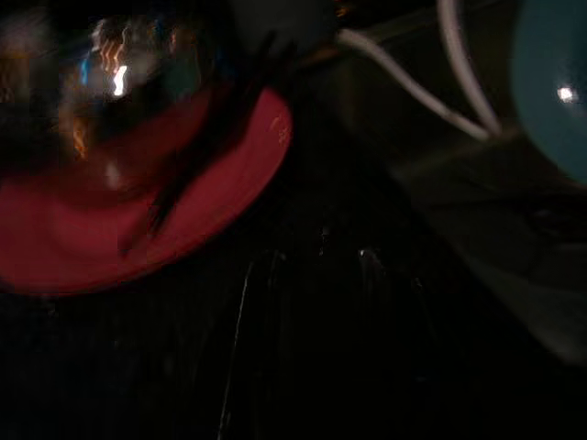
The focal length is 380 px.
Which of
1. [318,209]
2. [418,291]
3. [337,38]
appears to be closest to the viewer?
[418,291]

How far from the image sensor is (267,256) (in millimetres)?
107

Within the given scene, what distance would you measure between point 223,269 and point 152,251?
0.039 meters

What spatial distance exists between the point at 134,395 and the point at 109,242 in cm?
9.8

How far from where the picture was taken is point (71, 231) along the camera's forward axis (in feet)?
0.764

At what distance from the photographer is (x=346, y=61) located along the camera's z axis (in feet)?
1.292

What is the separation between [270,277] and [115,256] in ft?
0.504

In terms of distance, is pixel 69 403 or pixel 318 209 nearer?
pixel 69 403

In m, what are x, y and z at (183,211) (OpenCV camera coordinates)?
(-0.068, -0.004, 0.228)

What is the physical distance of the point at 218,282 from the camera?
193 millimetres

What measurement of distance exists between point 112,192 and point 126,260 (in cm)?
5.6

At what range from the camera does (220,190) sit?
0.774ft

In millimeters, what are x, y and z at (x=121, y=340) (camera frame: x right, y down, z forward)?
(-85, 60, 180)

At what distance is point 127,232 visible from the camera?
0.225 meters

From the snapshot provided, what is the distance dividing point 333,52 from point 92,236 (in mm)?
300

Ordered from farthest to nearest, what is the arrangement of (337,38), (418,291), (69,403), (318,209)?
(337,38), (318,209), (69,403), (418,291)

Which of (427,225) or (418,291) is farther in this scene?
(427,225)

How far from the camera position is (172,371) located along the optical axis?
0.536 ft

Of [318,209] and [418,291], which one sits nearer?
[418,291]

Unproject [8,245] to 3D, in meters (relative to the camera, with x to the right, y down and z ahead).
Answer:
(-0.170, 0.017, 0.220)

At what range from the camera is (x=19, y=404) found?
0.549ft

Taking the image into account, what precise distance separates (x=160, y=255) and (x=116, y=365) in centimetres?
5.5

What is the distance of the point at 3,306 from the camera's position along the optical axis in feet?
0.692
